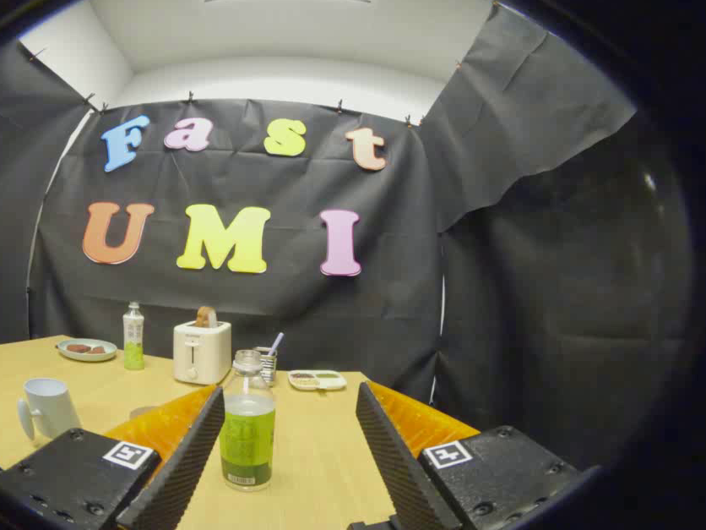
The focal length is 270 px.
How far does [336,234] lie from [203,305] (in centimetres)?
57.2

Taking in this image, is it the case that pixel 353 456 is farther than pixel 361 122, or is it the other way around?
pixel 361 122

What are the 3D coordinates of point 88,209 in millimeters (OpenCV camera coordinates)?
(-1082, -305, 707)

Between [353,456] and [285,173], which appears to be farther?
[285,173]

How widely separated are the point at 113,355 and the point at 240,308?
490 mm

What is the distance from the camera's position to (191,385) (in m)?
0.507

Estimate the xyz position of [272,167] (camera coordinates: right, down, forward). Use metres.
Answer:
(-0.315, -0.469, 1.030)

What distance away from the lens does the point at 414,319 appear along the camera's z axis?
0.990 metres

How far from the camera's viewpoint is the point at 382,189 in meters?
1.091

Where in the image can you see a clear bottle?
(247, 430)

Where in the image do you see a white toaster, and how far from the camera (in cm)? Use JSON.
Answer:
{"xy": [203, 352], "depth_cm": 55.3}

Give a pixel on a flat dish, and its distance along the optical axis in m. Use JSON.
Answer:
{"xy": [317, 380], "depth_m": 0.640}

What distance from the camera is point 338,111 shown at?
3.952 ft

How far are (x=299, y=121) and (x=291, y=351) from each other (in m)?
1.176

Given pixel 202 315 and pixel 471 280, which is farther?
pixel 471 280

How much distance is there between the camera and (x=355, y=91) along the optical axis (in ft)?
4.272

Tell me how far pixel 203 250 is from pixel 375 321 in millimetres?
695

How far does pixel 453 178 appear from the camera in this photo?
994mm

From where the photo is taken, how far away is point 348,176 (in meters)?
1.102

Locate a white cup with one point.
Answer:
(45,408)

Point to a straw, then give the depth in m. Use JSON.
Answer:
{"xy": [276, 343], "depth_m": 0.726}

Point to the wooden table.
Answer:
[320, 484]

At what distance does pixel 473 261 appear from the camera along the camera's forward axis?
88.0cm
